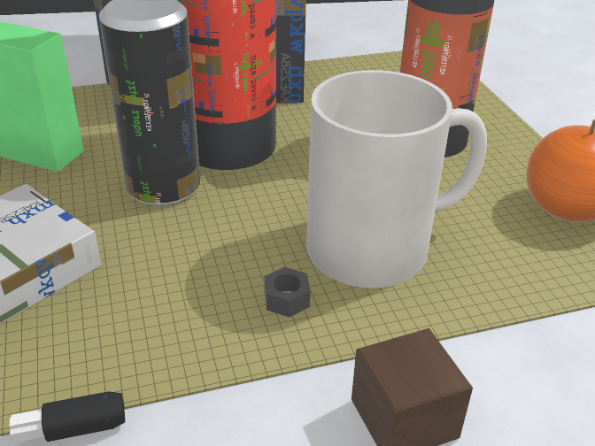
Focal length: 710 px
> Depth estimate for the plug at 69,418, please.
approx. 33.8 centimetres
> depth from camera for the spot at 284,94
approx. 61.4 centimetres
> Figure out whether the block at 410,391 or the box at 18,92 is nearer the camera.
the block
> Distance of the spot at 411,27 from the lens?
approx. 50.8 centimetres
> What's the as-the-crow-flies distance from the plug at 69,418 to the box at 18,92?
approx. 25.7 centimetres
